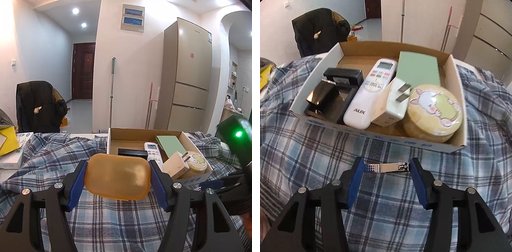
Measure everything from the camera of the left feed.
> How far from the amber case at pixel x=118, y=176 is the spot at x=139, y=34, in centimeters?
Around 179.9 centimeters, point to point.
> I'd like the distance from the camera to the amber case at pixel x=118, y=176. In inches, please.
It's roughly 3.9 inches from the lens.
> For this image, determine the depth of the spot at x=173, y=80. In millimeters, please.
1192 millimeters, roughly.
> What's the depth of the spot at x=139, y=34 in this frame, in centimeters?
Looks like 129.3 centimeters.
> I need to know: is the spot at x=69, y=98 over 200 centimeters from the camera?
Yes.
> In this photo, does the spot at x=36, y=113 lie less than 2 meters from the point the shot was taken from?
Yes.
